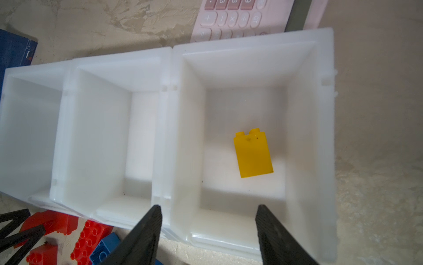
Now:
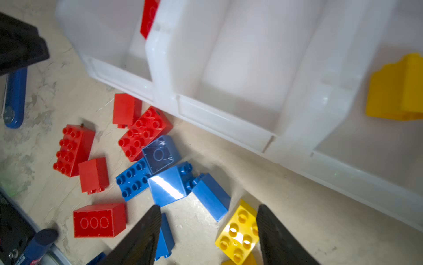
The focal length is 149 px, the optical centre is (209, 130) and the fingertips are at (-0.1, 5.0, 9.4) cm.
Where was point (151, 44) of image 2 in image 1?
[53, 196]
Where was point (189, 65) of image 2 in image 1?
[99, 183]
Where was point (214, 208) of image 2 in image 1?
out of view
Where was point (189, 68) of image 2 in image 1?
[100, 184]
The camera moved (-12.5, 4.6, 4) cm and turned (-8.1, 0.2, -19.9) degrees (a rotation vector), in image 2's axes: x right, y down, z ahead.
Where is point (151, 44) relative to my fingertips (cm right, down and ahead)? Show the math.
Match in image 1: (53, 196)
Lens distortion: small
Corrected for the turn = (53, 196) rotated by (8.1, -0.2, 19.9) degrees = (47, 118)
Disparity in x = 47 - 151 = -104 px
Pixels from centre = 47 - 209 = -162 px
Depth = (focal length * move right - pixels from centre * move ahead) / disparity = (149 * (-12.5) - (-162) * 4) / (-104) = (-1862.5 - (-648)) / (-104) = -1214.5 / (-104) = 11.7 cm
Right of the camera ≈ -4.5 cm
Down from the camera ≈ -6.3 cm
From the fingertips = (right, down, depth) - fingertips = (-4.5, -6.3, 11.7) - (-0.1, 5.0, 9.4) = (-4.4, -11.3, 2.3) cm
Between the fingers? no
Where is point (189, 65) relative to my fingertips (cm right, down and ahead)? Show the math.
Match in image 1: (99, 183)
Lens distortion: small
Corrected for the turn = (99, 183) rotated by (8.1, -0.2, 19.9) degrees = (93, 122)
Disparity in x = 93 - 189 = -96 px
Pixels from centre = 93 - 209 = -116 px
Depth = (focal length * move right - pixels from centre * move ahead) / disparity = (149 * (-12.5) - (-116) * 4) / (-96) = (-1862.5 - (-464)) / (-96) = -1398.5 / (-96) = 14.6 cm
Right of the camera ≈ -1.9 cm
Down from the camera ≈ -5.9 cm
From the fingertips = (right, down, depth) - fingertips = (-1.9, -5.9, 14.6) - (-0.1, 5.0, 9.4) = (-1.8, -10.9, 5.2) cm
Between the fingers? no
